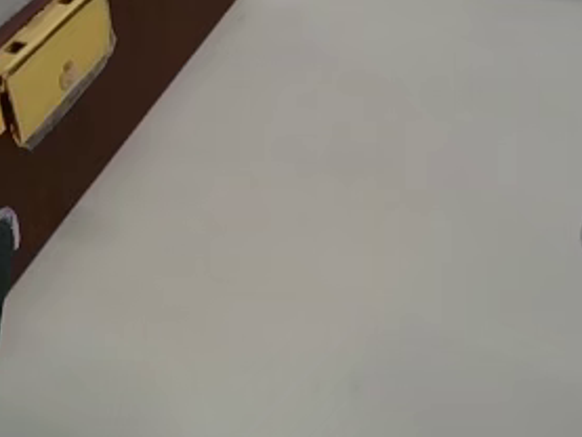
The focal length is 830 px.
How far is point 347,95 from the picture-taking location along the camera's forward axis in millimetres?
218

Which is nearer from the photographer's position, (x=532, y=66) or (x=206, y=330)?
(x=206, y=330)

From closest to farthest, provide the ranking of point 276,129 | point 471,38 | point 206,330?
point 206,330 → point 276,129 → point 471,38

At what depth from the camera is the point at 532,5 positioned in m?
0.253

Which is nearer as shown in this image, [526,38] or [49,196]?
[49,196]

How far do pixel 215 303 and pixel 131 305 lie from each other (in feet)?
0.054

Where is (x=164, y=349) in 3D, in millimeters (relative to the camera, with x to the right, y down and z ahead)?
(-24, 24, 155)

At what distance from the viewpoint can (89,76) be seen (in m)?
0.157

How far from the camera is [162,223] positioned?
18.0 cm

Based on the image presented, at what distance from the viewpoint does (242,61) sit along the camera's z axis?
227 millimetres

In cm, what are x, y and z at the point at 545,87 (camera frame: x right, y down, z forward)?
(6.7, -3.5, 22.3)

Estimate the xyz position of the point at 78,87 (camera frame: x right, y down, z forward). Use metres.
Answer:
(-0.041, -0.025, 0.154)

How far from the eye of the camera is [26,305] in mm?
161

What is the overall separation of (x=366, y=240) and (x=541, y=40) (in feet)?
0.324

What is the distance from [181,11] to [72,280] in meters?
0.081

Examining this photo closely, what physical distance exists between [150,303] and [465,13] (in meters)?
0.141

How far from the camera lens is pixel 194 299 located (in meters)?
0.165

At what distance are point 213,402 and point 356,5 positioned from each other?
0.146m

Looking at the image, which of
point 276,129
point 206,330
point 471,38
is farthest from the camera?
point 471,38

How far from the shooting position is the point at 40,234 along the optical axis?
16.9 centimetres

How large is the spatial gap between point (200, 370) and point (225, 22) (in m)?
0.124

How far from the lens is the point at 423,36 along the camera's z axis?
0.785 feet
